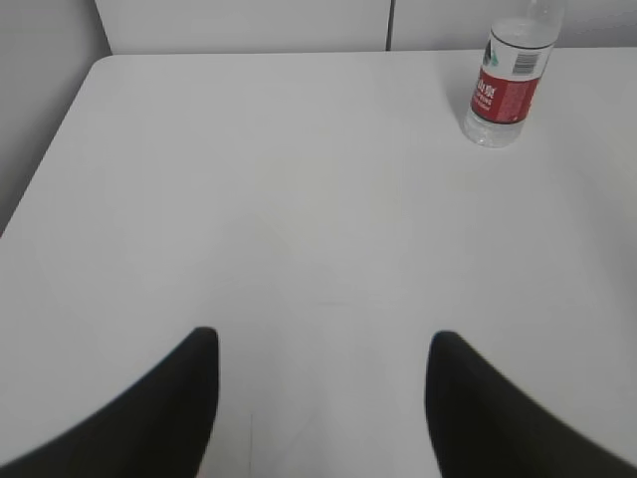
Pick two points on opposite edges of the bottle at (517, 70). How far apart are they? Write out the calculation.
Actual size ~ 5.7 cm
Endpoints: (483, 61), (540, 77)
Size in the image = sqrt((540 - 483)**2 + (77 - 61)**2) = 59 px
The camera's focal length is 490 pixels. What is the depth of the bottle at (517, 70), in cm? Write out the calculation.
Depth = focal length * actual size / size in the image = 490 * 5.7 / 59 = 47.3 cm
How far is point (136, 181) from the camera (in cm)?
51.5
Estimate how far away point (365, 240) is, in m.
0.456
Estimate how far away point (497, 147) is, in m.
0.546
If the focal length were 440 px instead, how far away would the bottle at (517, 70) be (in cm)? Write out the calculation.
Depth = focal length * actual size / size in the image = 440 * 5.7 / 59 = 42.5 cm
